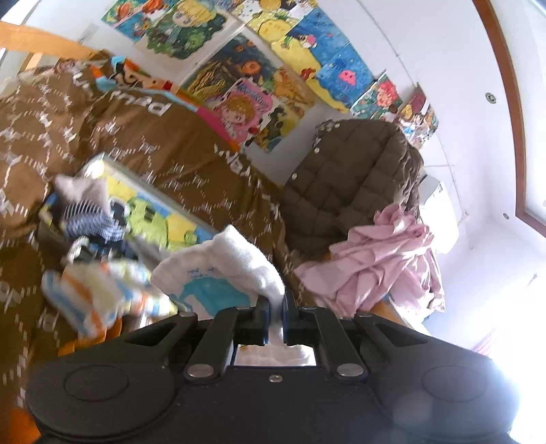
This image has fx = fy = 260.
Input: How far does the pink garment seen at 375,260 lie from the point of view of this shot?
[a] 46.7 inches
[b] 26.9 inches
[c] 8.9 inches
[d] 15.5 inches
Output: b
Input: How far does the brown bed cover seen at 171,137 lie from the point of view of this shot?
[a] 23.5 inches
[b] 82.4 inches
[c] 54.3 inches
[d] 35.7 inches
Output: a
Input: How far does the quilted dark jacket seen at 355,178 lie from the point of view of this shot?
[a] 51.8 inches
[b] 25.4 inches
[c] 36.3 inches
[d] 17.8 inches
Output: c
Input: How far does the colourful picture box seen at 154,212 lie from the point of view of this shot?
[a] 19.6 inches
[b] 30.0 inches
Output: a
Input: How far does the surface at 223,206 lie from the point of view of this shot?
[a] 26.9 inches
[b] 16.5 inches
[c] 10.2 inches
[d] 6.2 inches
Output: a
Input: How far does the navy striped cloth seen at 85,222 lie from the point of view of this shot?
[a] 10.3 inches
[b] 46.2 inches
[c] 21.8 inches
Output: a
